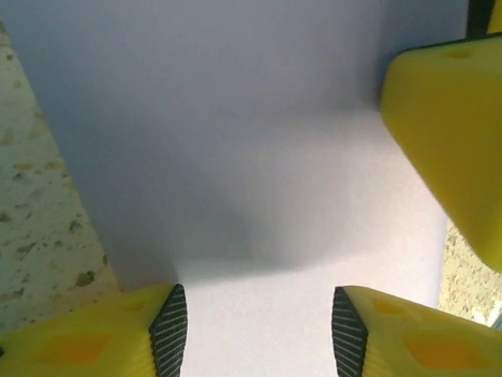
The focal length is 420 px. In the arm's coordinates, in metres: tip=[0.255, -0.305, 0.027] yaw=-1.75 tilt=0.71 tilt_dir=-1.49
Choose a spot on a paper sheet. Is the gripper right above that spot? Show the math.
Paper sheet: pixel (231, 87)
Where the gripper would land: (227, 280)
Gap right in the picture ≈ 0.000 m
Gap up in the picture ≈ 0.048 m
Picture right, in the arm's axes = (cos(yaw), sin(yaw)) = (cos(-1.75), sin(-1.75)) = (-0.178, -0.984)
Picture up, in the arm's axes = (-sin(yaw), cos(yaw)) = (0.984, -0.178)
Move = gap right * picture right + gap up * picture up = 0.000 * (-0.178, -0.984) + 0.048 * (0.984, -0.178) = (0.047, -0.009) m
Target = tip + move = (0.255, -0.305) + (0.047, -0.009) = (0.302, -0.314) m
Length of the move = sqrt(0.047^2 + (-0.009)^2) = 0.048 m
Lined up (within 0.02 m)? 0.048 >= 0.02, so no
